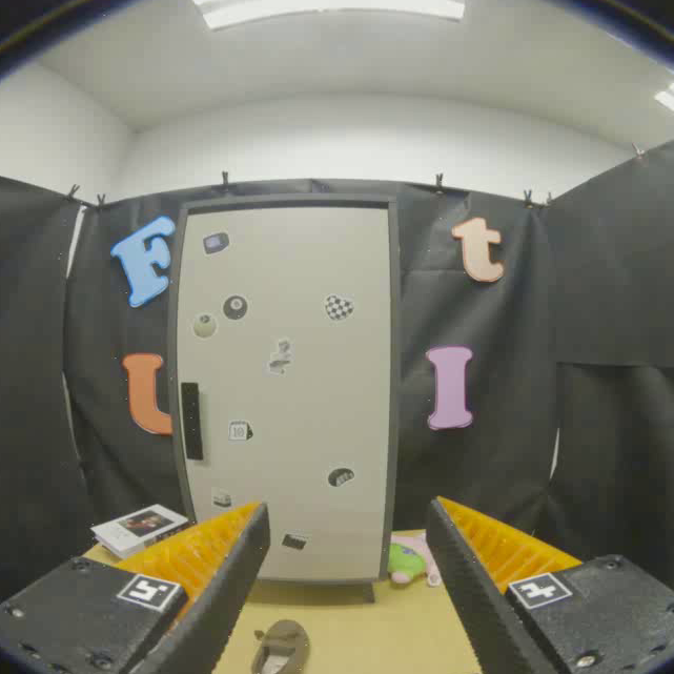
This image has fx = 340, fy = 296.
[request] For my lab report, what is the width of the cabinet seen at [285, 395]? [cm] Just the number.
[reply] 36.8
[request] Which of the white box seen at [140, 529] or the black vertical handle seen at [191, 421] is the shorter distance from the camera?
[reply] black vertical handle
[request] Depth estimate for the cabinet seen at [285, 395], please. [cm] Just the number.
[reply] 56.1
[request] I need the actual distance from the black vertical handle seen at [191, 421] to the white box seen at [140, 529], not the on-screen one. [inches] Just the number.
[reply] 19.4
